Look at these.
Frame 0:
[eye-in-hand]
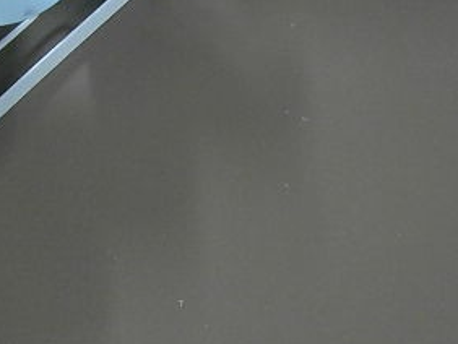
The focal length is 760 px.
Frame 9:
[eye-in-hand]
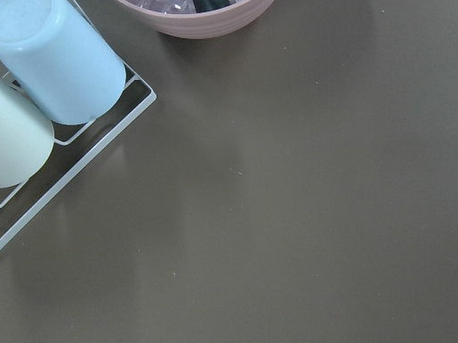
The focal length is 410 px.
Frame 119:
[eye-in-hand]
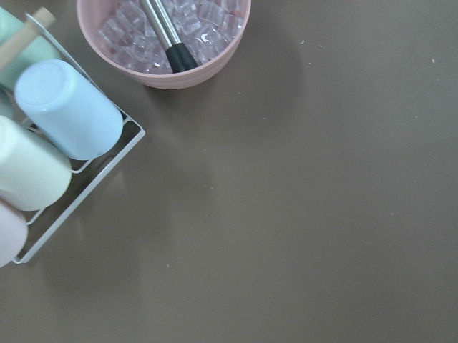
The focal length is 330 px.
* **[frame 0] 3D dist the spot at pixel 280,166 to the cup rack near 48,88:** 13.1 cm
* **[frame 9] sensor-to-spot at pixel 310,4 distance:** 42.4 cm
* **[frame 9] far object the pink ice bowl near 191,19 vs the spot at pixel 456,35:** the spot at pixel 456,35
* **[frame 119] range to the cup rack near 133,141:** 43.5 cm
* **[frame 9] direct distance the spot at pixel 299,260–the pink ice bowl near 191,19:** 22.6 cm
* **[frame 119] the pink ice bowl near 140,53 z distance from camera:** 41.3 cm
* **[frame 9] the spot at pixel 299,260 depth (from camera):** 36.9 cm
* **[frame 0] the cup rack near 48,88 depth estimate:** 41.5 cm
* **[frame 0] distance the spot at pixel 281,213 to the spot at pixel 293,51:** 8.6 cm
